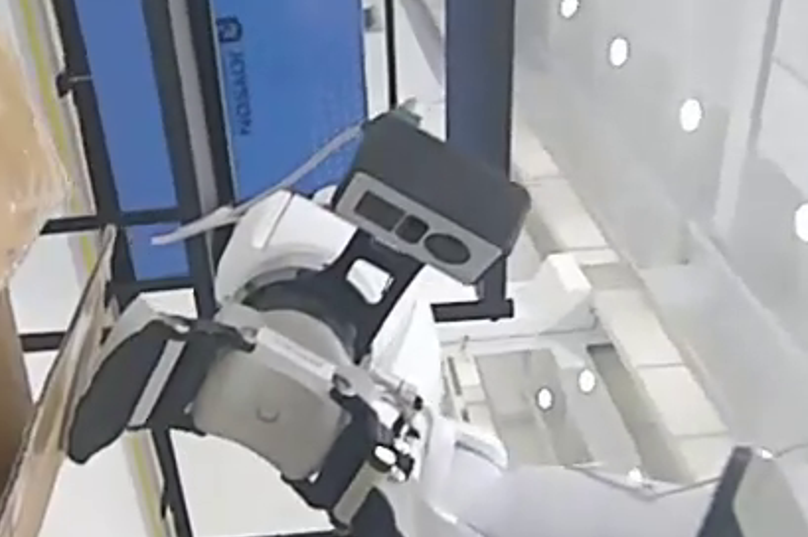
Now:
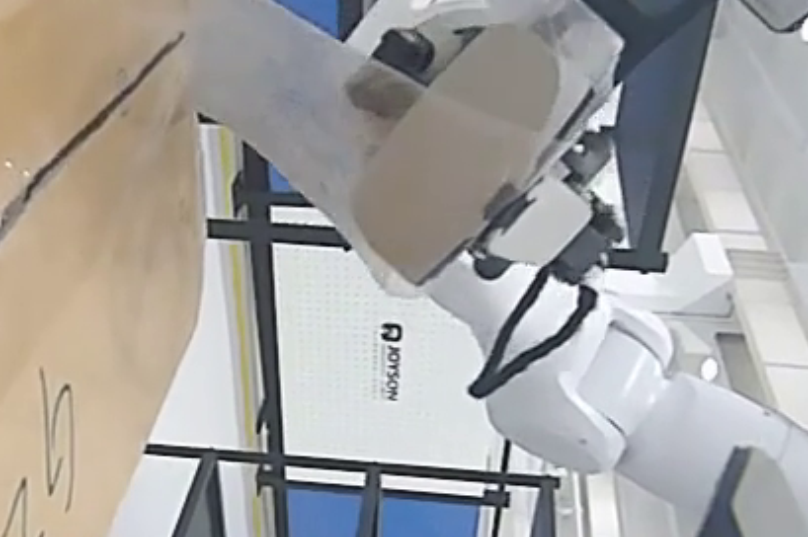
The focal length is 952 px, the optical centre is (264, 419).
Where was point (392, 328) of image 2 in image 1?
hidden
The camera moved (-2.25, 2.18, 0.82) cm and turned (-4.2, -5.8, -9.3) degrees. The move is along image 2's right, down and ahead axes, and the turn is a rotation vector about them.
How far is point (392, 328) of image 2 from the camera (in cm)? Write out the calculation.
Same point in image 1: hidden, so can't triangulate
Depth by eye ~ 357.1 cm
